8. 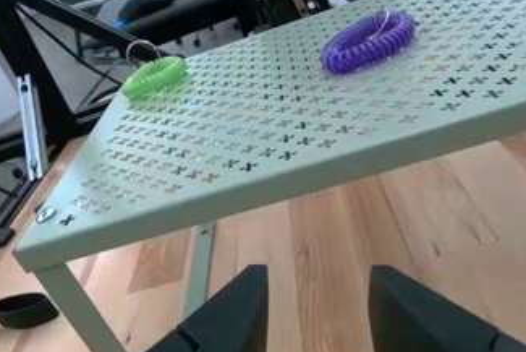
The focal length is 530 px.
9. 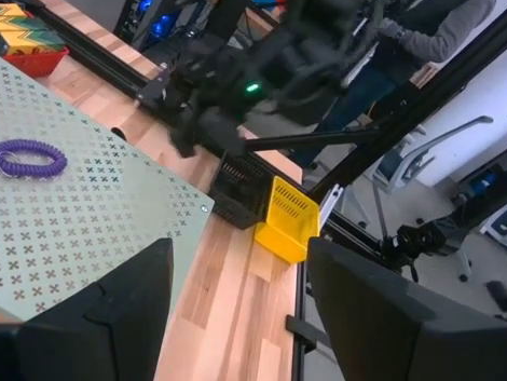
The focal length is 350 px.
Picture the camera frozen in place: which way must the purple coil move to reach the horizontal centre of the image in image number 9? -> right
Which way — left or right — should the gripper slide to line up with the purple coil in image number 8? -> right
